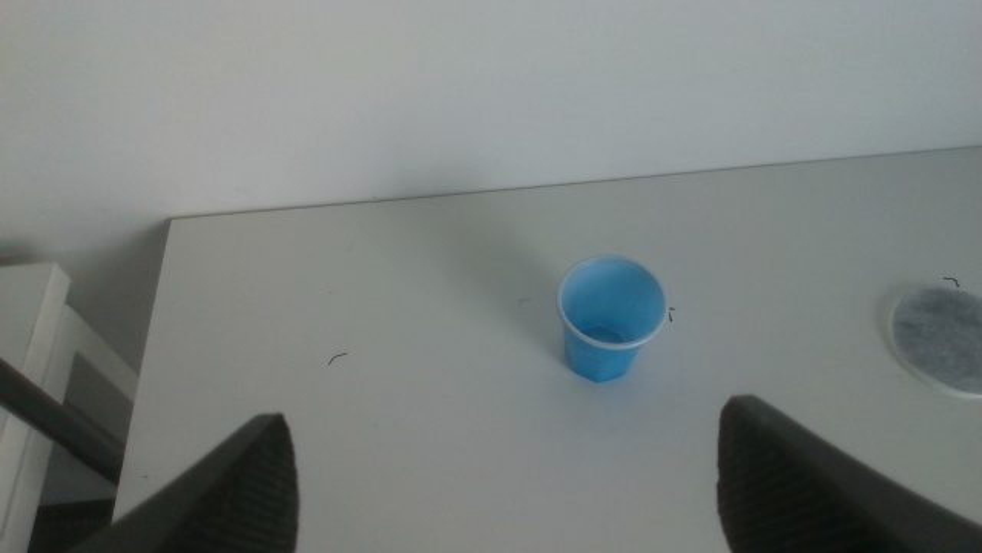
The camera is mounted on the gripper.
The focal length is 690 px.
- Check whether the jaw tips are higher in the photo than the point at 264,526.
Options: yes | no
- yes
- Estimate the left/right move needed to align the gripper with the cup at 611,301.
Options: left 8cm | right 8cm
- right 8cm
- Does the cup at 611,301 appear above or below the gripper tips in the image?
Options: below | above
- above
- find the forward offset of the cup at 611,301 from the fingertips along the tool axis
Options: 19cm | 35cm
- 35cm
